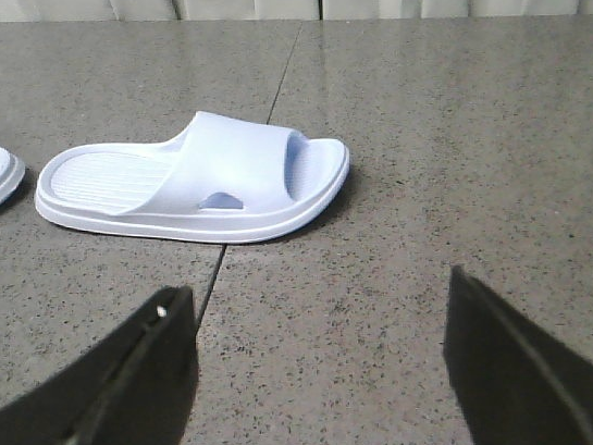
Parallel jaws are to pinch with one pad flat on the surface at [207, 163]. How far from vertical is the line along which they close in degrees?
about 26°

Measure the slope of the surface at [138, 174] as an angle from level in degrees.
about 5°

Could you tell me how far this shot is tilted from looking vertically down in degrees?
about 48°

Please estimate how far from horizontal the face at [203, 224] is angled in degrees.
about 78°

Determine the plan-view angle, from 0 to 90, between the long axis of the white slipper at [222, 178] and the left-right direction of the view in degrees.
about 1°

